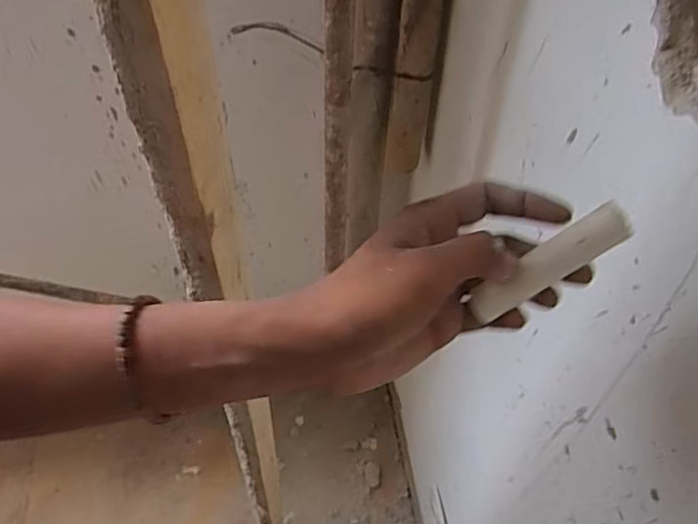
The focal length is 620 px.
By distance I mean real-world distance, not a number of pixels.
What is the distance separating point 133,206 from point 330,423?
2.454 ft

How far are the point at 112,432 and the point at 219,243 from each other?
3.825 ft

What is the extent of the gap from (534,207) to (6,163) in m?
0.796

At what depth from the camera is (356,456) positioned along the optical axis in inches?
55.70

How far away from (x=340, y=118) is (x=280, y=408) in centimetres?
90.8

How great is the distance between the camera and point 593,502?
0.463 metres

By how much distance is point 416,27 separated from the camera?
672 mm

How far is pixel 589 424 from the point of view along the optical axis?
1.485 feet

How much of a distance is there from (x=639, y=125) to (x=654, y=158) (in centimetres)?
2.3

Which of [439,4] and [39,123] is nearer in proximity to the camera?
[439,4]

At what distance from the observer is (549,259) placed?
29.0cm

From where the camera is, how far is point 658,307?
34.8 cm

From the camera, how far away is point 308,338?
27.8cm

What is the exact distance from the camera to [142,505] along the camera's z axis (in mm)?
1346

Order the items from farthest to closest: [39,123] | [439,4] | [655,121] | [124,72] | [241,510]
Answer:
[241,510]
[39,123]
[439,4]
[655,121]
[124,72]

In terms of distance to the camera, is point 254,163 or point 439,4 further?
point 254,163

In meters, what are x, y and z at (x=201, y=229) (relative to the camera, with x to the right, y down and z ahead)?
(-0.091, -0.020, 0.383)

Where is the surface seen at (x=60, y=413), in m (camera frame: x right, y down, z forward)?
(-0.141, 0.074, 0.306)

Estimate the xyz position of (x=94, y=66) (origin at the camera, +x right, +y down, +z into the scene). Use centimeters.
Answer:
(-30.8, -23.7, 76.0)

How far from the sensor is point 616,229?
281mm

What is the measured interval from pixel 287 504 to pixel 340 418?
22.6 cm

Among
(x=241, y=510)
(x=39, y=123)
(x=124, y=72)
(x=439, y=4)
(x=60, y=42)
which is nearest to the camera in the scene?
(x=124, y=72)

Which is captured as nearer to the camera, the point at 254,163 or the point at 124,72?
the point at 124,72
